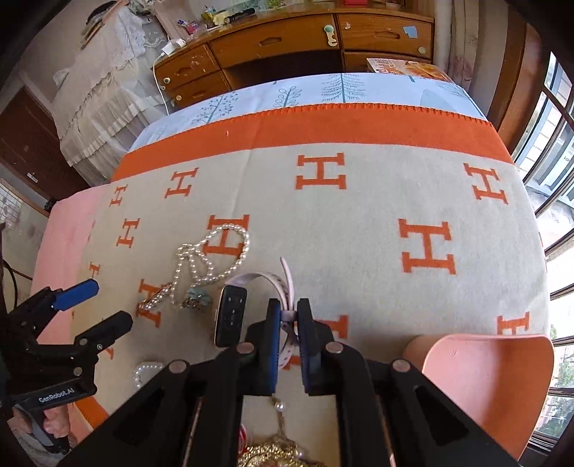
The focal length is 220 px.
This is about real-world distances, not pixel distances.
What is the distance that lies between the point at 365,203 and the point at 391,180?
3.6cm

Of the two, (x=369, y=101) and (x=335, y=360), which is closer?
(x=335, y=360)

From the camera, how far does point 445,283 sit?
0.132 meters

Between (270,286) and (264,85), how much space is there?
0.333m

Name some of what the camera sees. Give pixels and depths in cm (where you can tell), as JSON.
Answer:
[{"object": "smart watch", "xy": [231, 314], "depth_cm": 13.7}, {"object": "orange-pink tray", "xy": [492, 377]}]

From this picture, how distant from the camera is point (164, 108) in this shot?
87.8cm

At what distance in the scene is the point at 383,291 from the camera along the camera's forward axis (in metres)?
0.144

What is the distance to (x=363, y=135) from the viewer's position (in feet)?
0.655

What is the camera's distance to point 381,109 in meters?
0.209

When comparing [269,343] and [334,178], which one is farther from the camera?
[334,178]

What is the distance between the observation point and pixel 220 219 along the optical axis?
0.205 metres

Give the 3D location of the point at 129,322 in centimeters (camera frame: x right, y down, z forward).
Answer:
(-12.5, 5.9, 13.3)

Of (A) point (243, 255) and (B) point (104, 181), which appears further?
(B) point (104, 181)

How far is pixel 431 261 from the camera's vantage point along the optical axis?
140 millimetres

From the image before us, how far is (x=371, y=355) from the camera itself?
5.12 inches

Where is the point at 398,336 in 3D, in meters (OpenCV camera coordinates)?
(0.077, 0.062, 0.129)

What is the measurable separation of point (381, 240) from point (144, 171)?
1.183 ft

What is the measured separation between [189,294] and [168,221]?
0.104 m
